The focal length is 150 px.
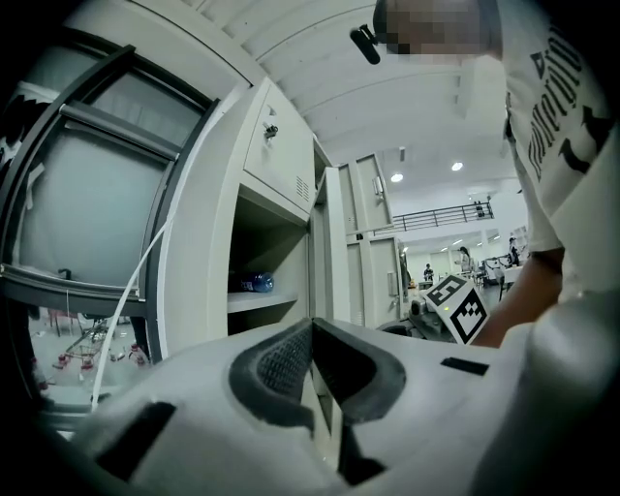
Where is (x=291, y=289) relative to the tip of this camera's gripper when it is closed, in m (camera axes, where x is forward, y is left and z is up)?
(0.339, 0.065, -0.081)

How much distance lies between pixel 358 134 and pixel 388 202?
151.0 cm

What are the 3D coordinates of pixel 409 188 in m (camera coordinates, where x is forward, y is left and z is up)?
(5.368, -4.343, 2.533)

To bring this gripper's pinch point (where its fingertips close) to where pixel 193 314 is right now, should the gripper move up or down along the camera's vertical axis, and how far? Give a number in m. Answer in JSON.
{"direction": "down", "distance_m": 0.058}

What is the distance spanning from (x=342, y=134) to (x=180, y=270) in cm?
207.4

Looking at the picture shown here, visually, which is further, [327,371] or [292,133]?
[292,133]

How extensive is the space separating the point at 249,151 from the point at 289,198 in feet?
0.471

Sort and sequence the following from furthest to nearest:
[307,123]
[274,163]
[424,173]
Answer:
1. [424,173]
2. [307,123]
3. [274,163]

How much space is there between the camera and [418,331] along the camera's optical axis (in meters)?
0.160

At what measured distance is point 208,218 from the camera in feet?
0.680

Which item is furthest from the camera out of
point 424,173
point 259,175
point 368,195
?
point 424,173

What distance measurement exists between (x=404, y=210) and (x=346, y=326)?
22.515 ft

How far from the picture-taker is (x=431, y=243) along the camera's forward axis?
5104 millimetres

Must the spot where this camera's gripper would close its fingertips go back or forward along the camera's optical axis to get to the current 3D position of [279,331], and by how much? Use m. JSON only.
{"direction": "back", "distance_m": 0.025}

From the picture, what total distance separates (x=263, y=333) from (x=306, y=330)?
0.031 meters

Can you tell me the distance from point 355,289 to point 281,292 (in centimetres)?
32.9

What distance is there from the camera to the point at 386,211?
1.912 ft

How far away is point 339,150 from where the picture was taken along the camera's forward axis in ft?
5.099

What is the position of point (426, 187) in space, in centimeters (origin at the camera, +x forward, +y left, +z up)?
(496.2, -498.6, 251.8)

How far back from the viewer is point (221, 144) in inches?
10.95

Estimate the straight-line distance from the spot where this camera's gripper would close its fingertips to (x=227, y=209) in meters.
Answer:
0.201

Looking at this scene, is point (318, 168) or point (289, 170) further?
point (318, 168)

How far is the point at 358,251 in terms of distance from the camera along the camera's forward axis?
63.3 centimetres

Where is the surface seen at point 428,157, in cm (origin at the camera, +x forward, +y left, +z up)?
(371.0, -410.1, 307.1)

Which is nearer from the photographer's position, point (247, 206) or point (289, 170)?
point (247, 206)

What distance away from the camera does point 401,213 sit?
18.054 ft

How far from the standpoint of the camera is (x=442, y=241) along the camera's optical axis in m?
4.816
